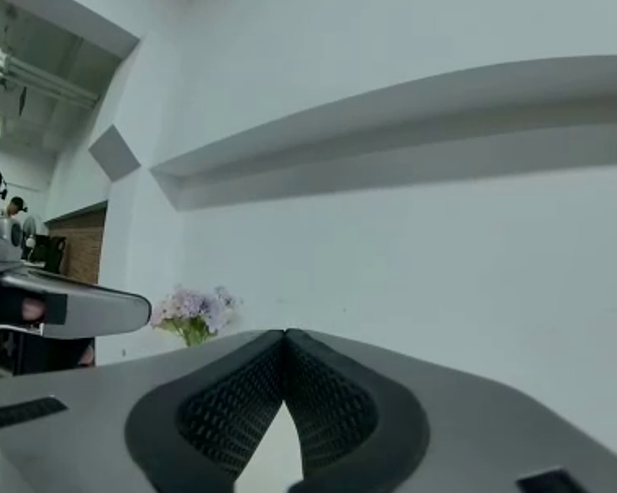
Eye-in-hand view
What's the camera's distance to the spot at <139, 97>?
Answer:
76.7 centimeters
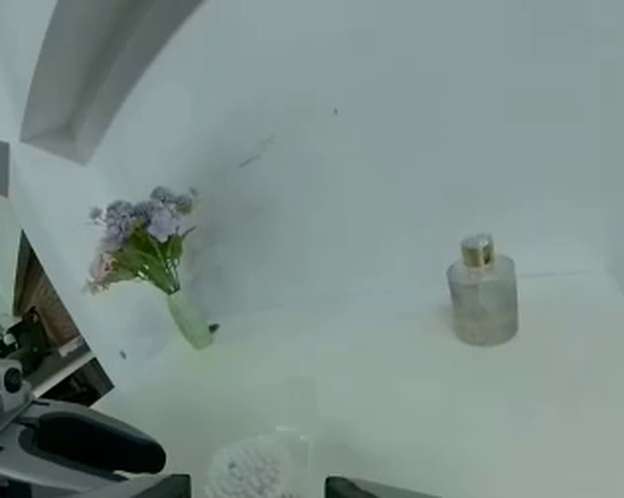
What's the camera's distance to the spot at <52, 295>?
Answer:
178.6 centimeters
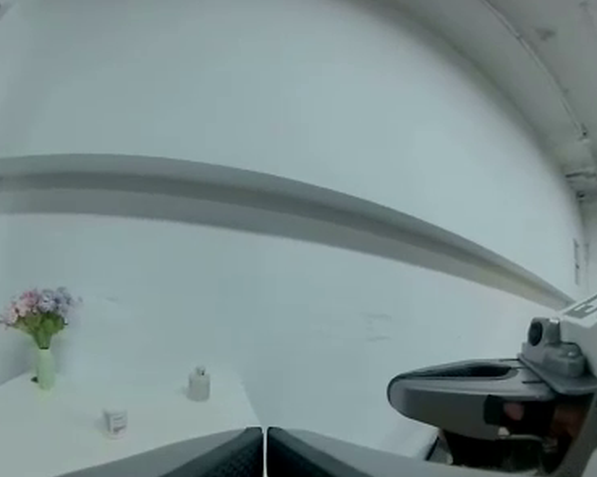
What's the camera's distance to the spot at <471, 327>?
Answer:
128.9 centimeters
